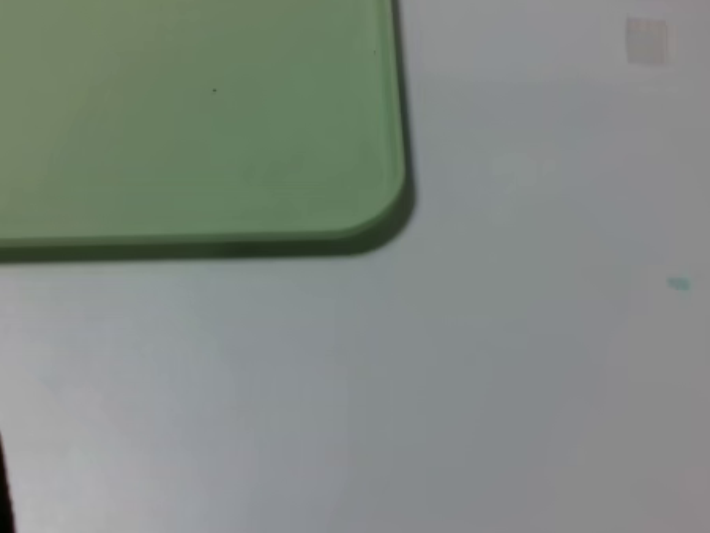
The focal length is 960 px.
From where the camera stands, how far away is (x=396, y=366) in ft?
1.233

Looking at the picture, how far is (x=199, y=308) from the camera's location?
15.20 inches

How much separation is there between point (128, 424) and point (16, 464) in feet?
0.137

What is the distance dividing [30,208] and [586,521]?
0.253 meters

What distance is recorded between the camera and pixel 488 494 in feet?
1.155

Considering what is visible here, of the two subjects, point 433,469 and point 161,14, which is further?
point 161,14

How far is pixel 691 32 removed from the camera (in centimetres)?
46.7

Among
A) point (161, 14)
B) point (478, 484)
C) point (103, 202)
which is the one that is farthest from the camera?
point (161, 14)

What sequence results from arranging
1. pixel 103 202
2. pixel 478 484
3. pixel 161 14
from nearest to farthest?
pixel 478 484 → pixel 103 202 → pixel 161 14

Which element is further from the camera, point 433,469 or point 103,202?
point 103,202

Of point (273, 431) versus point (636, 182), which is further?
point (636, 182)

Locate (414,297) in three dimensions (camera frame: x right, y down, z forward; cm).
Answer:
(2.4, 1.2, 39.1)

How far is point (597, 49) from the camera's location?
0.460 m

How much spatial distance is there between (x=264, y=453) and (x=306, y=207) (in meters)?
0.108

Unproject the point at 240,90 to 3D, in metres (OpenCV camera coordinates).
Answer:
(-0.053, -0.081, 0.438)

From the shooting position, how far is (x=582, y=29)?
46.6 centimetres

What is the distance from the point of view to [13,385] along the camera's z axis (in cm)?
36.7

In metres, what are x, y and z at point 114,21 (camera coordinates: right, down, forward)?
(-0.116, -0.118, 0.458)

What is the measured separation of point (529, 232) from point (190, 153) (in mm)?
151

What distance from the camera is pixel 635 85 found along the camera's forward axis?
0.450m

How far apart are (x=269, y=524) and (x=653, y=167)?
0.741ft

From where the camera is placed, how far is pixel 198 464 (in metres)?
0.354

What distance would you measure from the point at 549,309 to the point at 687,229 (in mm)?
73
